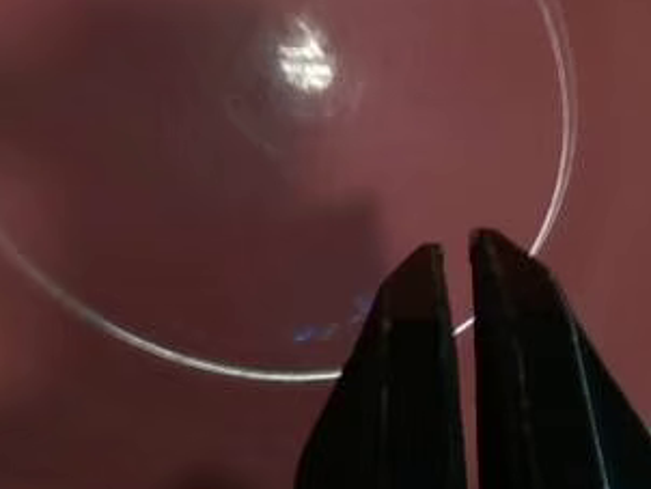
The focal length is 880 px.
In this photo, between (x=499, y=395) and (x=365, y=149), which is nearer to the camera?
(x=499, y=395)

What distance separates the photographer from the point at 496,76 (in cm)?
18.4

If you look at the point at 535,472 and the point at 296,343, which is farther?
the point at 296,343

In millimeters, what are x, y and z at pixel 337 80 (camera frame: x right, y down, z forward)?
(3, -32, 170)

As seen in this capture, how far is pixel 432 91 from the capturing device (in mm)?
178

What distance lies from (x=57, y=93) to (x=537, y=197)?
0.321 ft

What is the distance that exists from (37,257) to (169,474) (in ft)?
0.138

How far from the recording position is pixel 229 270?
16.0 centimetres

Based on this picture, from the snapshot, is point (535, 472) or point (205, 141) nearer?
point (535, 472)

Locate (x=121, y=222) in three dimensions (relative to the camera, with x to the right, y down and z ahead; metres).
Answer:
(-0.035, -0.004, 0.155)

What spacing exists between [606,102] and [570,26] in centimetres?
1.9

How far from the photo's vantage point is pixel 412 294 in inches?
3.69

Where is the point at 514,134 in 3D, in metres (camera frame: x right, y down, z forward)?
(0.040, -0.023, 0.184)

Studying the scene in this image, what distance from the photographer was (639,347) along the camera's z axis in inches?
6.83

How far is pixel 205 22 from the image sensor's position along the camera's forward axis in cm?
16.4

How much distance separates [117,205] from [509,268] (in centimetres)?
8.3

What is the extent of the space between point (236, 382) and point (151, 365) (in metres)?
0.015

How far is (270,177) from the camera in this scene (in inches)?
6.43

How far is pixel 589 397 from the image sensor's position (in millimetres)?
78

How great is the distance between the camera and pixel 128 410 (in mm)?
147

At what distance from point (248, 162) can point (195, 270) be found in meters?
0.022
